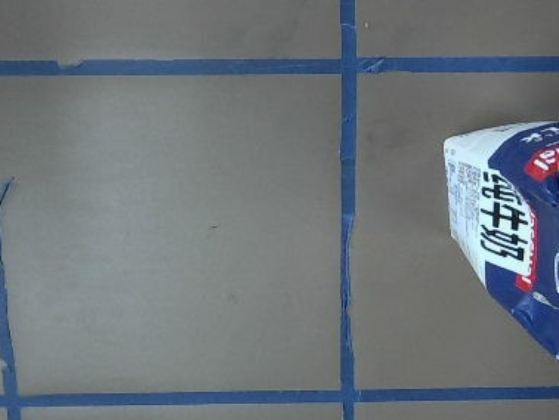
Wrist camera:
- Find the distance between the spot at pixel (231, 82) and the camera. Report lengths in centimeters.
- approx. 46.0 centimeters
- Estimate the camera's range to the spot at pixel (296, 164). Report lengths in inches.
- approx. 18.5 inches
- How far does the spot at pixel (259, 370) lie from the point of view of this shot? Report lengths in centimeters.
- approx. 50.9 centimeters
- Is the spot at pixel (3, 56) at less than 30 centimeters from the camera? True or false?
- false
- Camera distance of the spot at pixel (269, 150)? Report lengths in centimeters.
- approx. 46.9 centimeters
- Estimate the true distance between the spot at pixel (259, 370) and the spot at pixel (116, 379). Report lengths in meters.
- approx. 0.105 meters
